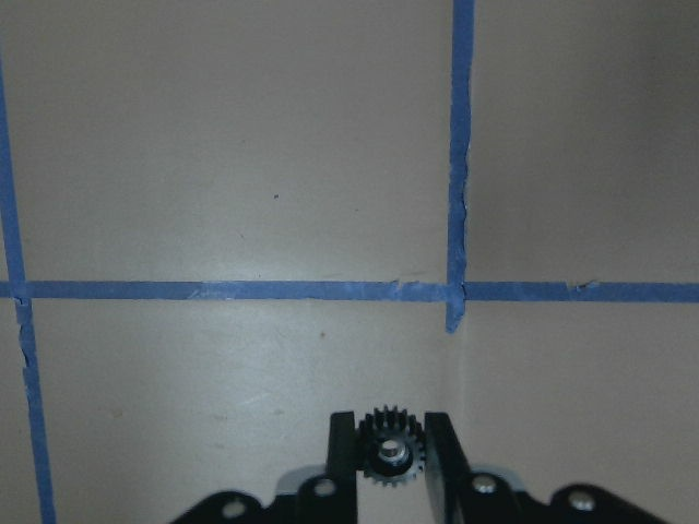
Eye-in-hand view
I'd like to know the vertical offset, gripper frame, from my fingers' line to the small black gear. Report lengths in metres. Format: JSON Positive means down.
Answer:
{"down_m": -0.008}
